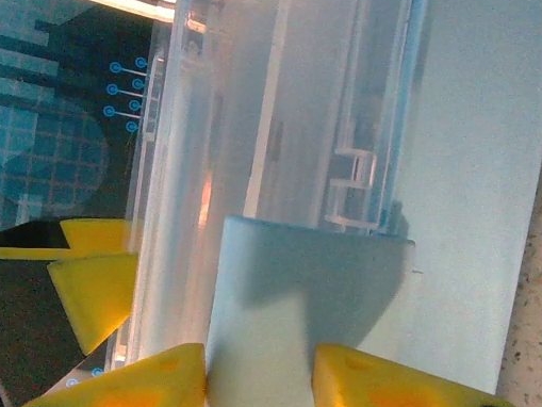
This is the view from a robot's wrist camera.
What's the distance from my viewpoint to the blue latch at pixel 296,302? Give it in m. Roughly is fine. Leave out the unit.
0.09

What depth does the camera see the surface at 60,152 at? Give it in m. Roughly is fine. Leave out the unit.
0.66

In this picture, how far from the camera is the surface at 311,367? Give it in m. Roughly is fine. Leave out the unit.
0.09

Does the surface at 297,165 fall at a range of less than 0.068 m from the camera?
no

